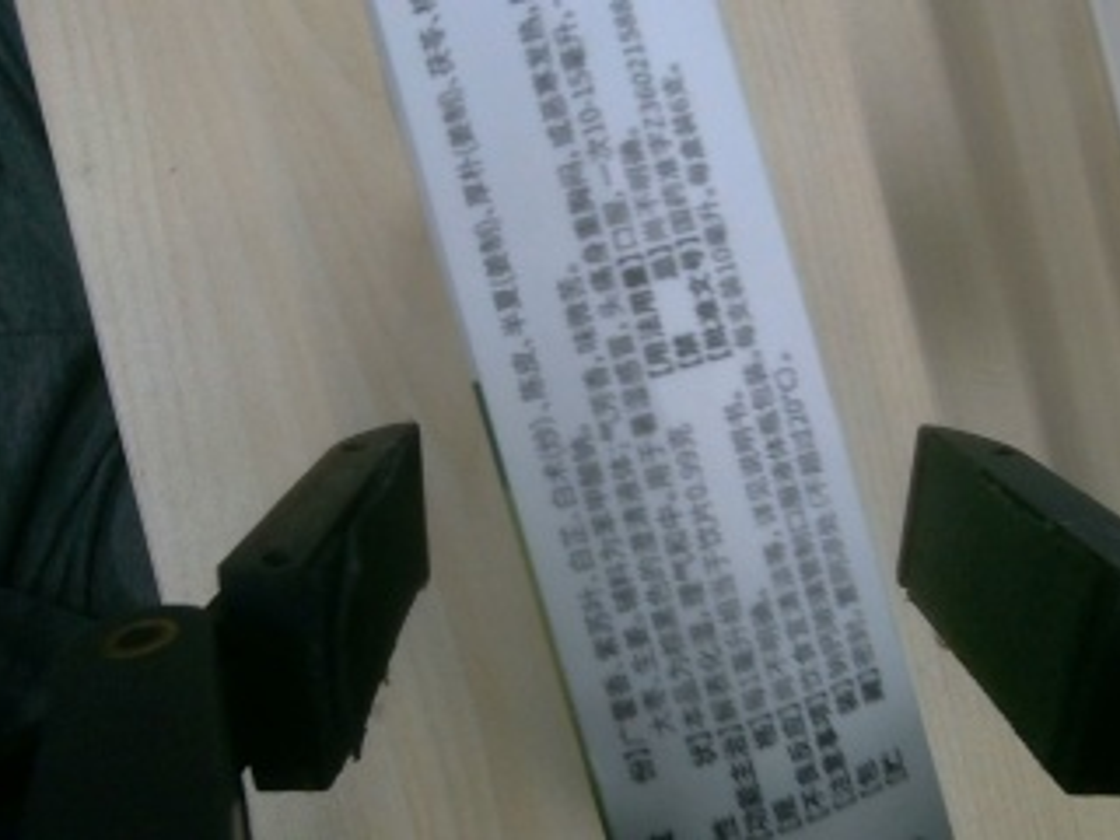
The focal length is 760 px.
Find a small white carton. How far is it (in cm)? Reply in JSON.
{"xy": [642, 404], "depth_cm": 5.7}
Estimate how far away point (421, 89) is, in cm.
5.7
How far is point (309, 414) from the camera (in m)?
0.151
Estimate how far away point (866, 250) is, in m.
0.162
